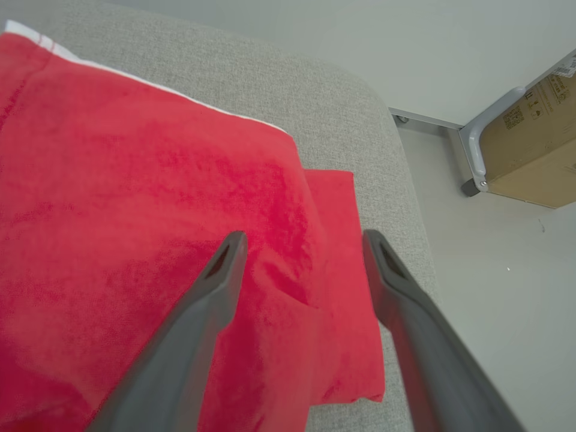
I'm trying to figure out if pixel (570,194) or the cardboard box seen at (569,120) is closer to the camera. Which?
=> the cardboard box seen at (569,120)
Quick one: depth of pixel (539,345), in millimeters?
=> 700mm
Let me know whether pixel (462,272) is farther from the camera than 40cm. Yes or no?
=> yes
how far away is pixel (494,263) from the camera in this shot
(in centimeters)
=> 74.5cm
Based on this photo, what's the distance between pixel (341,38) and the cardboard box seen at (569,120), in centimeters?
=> 56.4cm
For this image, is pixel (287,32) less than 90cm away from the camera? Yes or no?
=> yes
